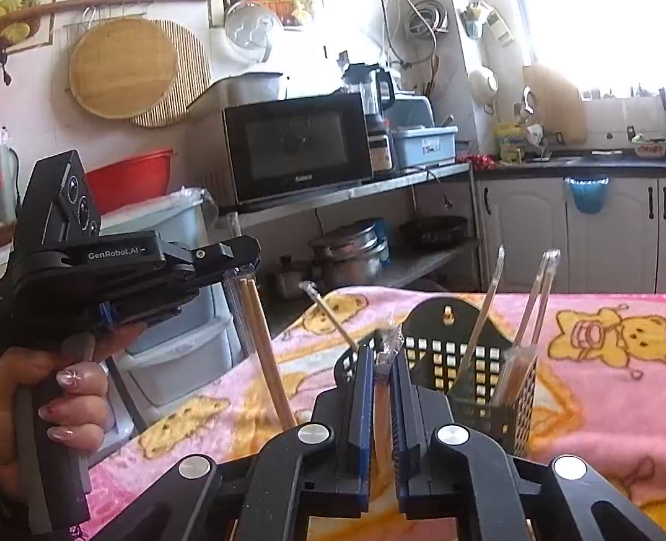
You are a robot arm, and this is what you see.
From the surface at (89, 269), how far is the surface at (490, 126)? 215.6 cm
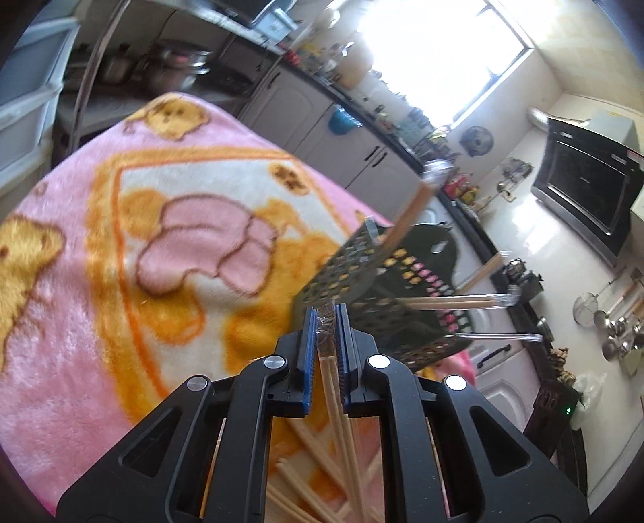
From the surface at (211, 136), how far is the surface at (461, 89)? 221.3 cm
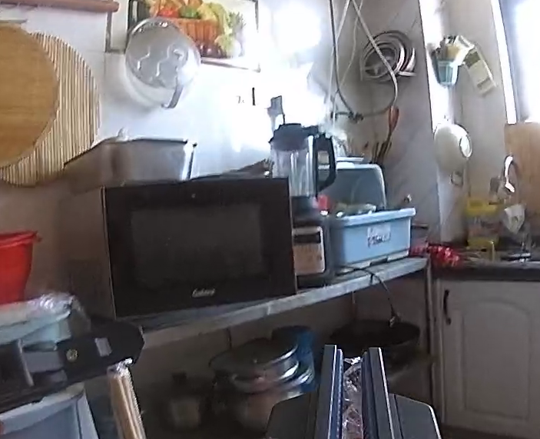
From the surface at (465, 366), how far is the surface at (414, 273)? 39.1 cm
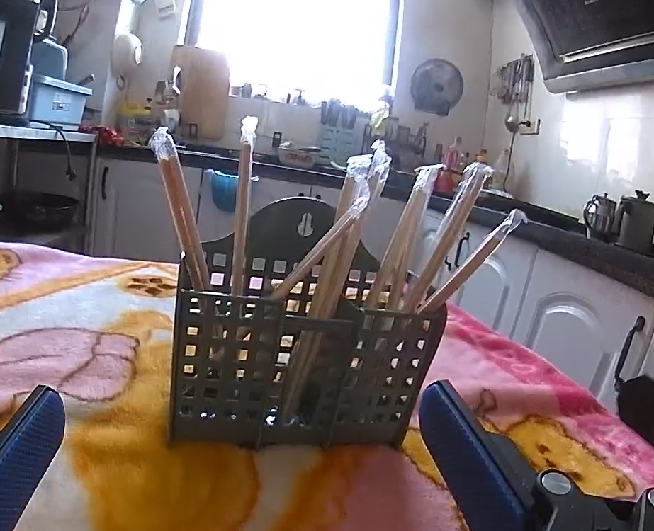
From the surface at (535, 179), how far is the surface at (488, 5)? 115.2 cm
